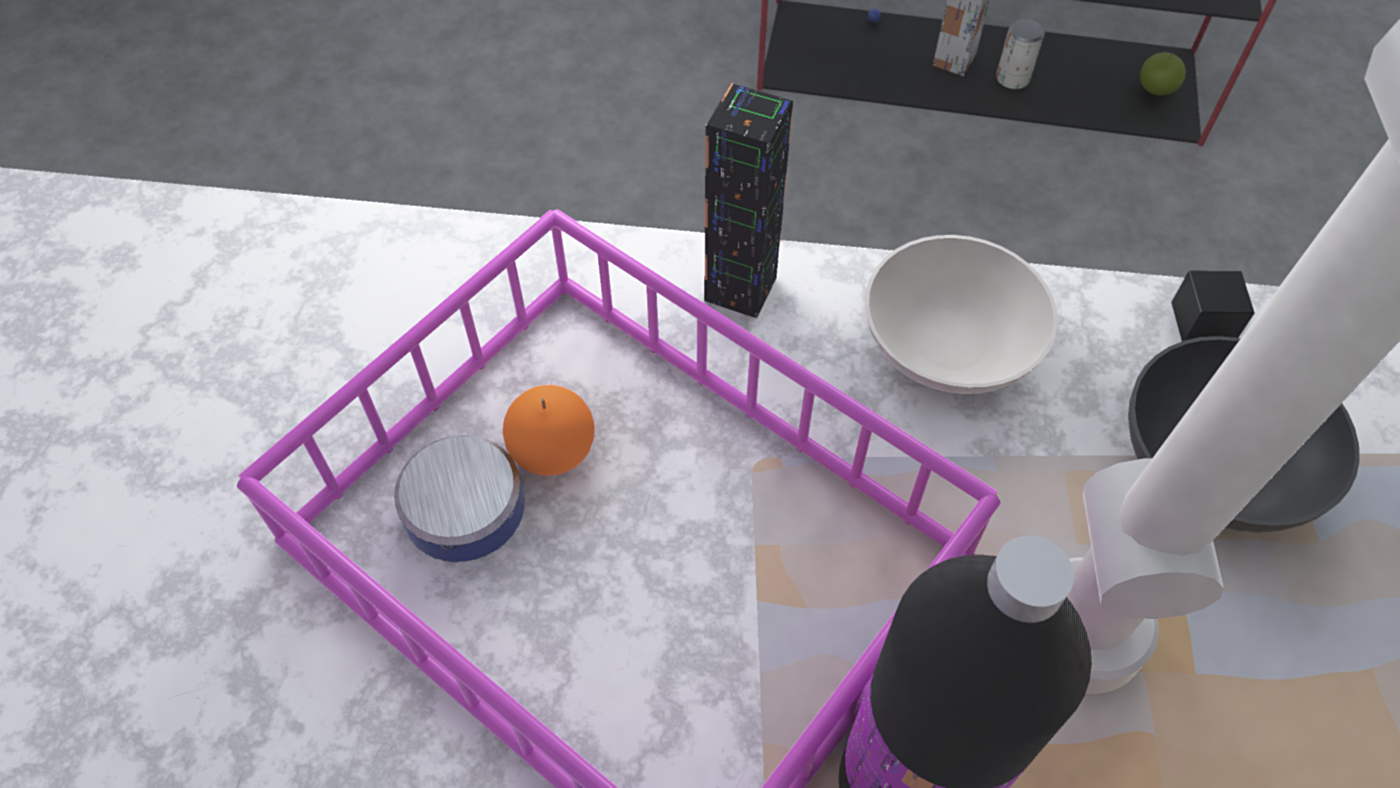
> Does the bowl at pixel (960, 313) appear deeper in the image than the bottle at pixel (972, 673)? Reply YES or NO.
YES
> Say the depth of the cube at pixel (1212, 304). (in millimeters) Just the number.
862
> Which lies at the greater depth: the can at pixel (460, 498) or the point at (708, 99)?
point at (708, 99)
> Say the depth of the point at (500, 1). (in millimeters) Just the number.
2418
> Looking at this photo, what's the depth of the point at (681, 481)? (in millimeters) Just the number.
824
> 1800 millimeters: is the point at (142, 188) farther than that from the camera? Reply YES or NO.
NO
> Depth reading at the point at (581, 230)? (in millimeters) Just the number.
832
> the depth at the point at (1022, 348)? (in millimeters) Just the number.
869
